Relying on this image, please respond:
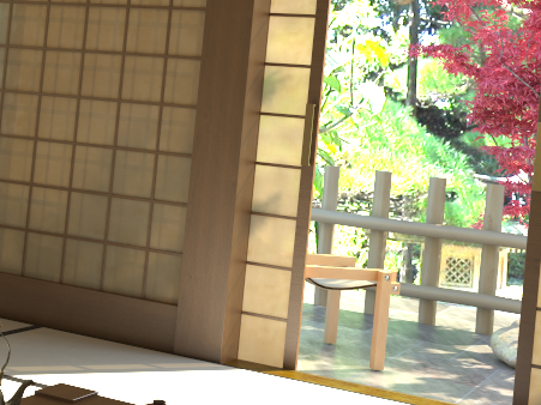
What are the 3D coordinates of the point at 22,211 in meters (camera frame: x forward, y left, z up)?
(5.79, 1.36, -0.05)

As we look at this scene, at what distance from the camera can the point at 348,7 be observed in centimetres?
1107

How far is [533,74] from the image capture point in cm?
782

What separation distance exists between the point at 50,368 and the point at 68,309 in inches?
35.7

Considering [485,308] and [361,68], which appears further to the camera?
[361,68]

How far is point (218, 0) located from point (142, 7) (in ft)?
1.63

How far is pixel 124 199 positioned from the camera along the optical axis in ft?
18.1

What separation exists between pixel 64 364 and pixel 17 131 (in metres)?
1.55

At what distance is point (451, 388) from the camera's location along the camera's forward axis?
5721 millimetres

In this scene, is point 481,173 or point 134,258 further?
point 481,173

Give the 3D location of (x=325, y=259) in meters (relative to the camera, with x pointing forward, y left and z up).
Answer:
(6.42, -0.32, -0.33)

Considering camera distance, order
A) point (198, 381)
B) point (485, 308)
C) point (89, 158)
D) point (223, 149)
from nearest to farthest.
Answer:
1. point (198, 381)
2. point (223, 149)
3. point (89, 158)
4. point (485, 308)

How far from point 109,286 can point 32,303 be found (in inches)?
18.4

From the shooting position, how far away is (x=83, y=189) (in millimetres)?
5627

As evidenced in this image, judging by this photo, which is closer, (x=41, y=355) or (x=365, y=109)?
(x=41, y=355)

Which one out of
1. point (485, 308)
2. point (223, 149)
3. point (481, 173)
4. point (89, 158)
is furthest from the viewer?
point (481, 173)

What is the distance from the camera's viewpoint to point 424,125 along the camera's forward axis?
1106 centimetres

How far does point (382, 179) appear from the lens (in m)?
7.77

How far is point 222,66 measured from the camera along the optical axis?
5179mm

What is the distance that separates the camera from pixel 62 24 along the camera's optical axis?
566 cm

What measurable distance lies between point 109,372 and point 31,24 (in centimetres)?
207

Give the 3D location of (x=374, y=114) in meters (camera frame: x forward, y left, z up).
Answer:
(11.11, -1.08, 0.92)

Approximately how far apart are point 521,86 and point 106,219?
3.59 meters
